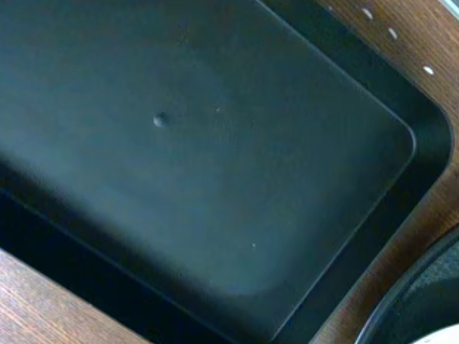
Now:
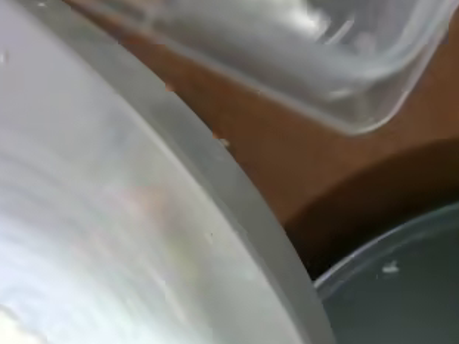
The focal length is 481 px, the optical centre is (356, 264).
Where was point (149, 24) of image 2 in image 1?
out of view
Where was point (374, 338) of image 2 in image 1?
out of view
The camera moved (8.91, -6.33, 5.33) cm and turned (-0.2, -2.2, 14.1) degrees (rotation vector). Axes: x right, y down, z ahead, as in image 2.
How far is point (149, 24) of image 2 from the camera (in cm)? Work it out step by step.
In image 1: out of view, so can't triangulate
Depth by eye ≈ 20.9 cm
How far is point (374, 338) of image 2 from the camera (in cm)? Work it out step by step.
In image 1: out of view, so can't triangulate
Depth by eye ≈ 24.9 cm
